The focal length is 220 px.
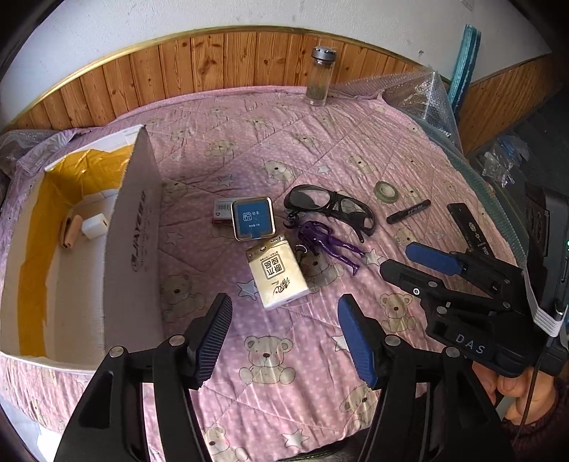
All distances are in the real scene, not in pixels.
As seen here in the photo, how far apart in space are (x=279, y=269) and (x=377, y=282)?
0.457ft

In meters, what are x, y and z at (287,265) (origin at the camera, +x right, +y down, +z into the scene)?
(0.004, 0.026, 0.236)

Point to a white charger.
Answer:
(94, 227)

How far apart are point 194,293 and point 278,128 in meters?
0.393

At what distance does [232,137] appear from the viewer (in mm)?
415

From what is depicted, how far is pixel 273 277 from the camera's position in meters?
0.235

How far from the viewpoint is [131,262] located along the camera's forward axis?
170 mm

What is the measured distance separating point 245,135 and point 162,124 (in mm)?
243

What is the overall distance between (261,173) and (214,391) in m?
0.328

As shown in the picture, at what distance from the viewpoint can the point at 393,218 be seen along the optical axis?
1.084 feet

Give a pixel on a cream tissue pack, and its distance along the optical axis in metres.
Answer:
[276, 275], 0.235 metres

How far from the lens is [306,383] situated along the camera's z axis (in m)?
0.202

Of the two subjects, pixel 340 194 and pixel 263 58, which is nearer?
pixel 340 194

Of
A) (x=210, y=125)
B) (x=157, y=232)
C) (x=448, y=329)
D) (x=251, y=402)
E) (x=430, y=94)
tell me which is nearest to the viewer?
(x=448, y=329)

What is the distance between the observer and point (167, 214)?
29.8 centimetres

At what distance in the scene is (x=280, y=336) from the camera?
0.752ft

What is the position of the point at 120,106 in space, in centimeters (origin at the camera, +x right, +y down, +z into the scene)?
(-50.7, -41.6, 43.2)

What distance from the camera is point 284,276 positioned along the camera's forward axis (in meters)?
0.232

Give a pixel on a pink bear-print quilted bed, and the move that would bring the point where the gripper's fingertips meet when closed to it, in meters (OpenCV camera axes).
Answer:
(270, 391), offset (-0.015, 0.127, 0.064)

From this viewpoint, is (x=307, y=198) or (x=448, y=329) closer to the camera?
(x=448, y=329)
